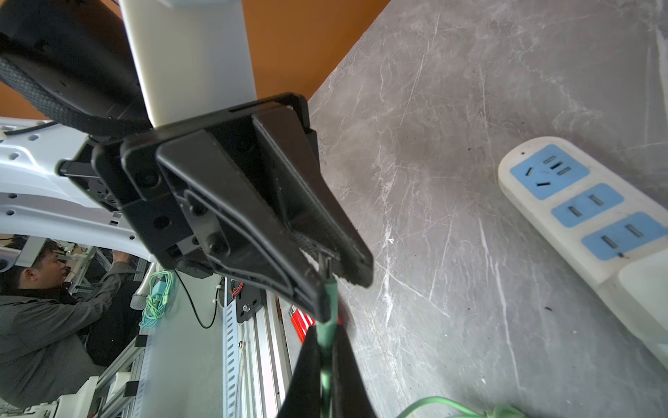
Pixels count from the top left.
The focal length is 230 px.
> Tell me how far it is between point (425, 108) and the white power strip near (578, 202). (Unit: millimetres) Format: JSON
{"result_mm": 198}
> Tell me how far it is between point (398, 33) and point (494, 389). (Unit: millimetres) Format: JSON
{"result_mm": 474}
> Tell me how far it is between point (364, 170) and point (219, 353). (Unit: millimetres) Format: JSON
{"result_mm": 387}
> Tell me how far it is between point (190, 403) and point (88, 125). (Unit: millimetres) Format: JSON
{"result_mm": 475}
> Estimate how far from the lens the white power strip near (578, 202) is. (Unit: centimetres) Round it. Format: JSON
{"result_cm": 16}
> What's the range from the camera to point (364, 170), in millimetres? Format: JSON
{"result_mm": 346}
